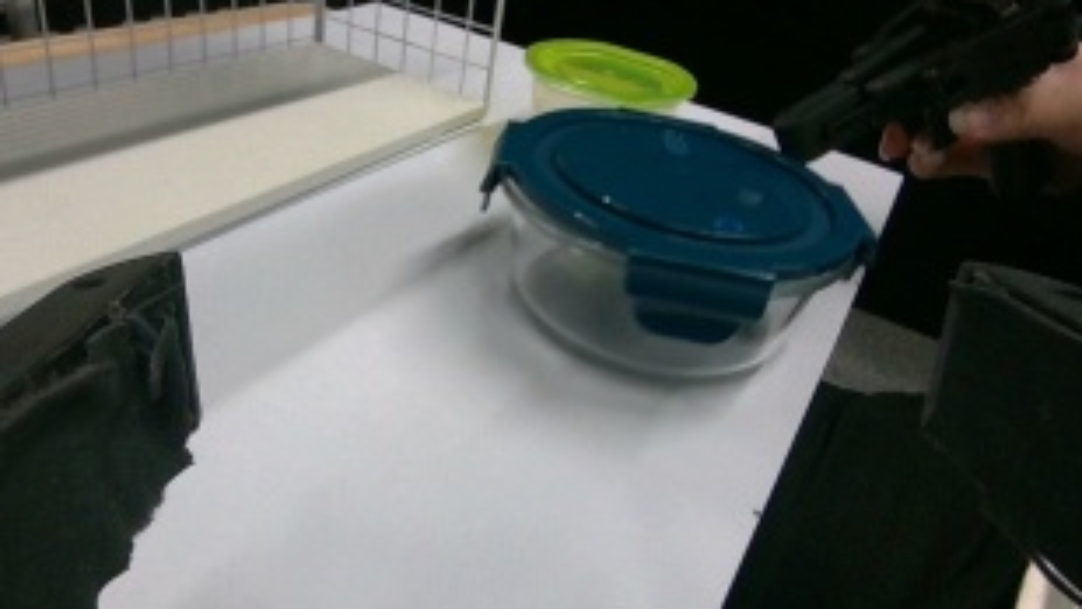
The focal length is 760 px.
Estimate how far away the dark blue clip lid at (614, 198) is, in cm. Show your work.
Actual size ≈ 13.6 cm
Endpoints: (500, 150), (818, 286)
Size in pixels = √((818 - 500)² + (286 - 150)²) = 346 px
Depth = focal length · actual size / size in pixels = 760 · 13.6 / 346 = 29.9 cm
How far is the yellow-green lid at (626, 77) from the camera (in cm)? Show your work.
Actual size ≈ 10.2 cm
Endpoints: (526, 53), (692, 94)
Size in pixels = √((692 - 526)² + (94 - 53)²) = 171 px
Depth = focal length · actual size / size in pixels = 760 · 10.2 / 171 = 45.3 cm
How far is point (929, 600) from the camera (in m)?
0.299
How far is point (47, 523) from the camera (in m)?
0.065
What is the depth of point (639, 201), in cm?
30.2
